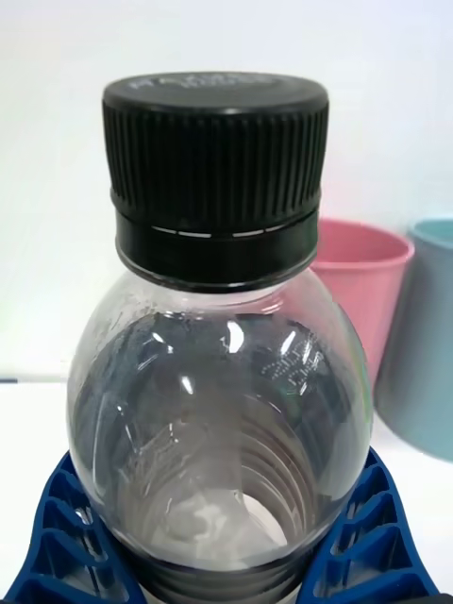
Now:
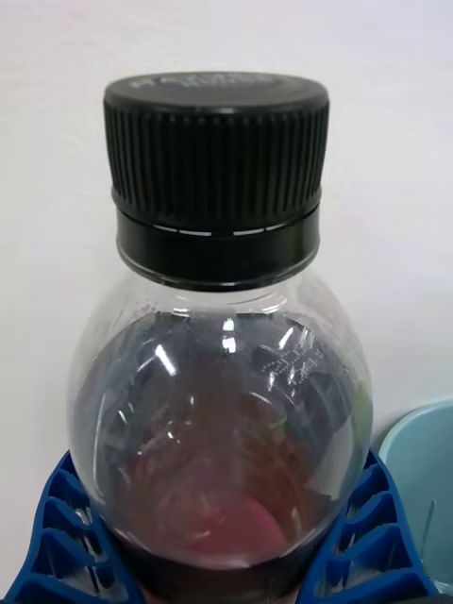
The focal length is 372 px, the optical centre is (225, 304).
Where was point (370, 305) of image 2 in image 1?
[421, 139]
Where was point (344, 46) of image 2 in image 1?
out of view
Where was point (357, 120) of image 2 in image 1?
[431, 27]
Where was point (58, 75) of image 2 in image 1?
out of view
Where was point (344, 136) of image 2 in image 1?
[423, 35]
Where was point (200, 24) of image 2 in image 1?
out of view
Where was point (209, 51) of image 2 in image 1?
out of view
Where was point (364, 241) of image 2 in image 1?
[424, 98]
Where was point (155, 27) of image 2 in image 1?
out of view
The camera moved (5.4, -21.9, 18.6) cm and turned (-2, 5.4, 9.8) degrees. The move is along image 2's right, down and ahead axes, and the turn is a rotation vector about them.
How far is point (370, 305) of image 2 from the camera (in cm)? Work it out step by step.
Same point in image 1: (421, 139)
Lens distortion: small
With the camera's turn undone = (421, 139) rotated by (2, -5.4, -9.8) degrees = (351, 103)
Shift in y = 103 - 305 = -202 px
Pixels from centre = 103 - 304 = -201 px
Depth = (focal length · move down - pixels from centre · move ahead) / shift = (372 · (-21.9) - (-201) · 18.6) / (-202) = (-8146.8 - (-3738.6)) / (-202) = -4408.2 / (-202) = 21.8 cm
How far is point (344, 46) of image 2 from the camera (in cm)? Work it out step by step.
Same point in image 1: out of view, so can't triangulate
Estimated depth ≈ 15.9 cm
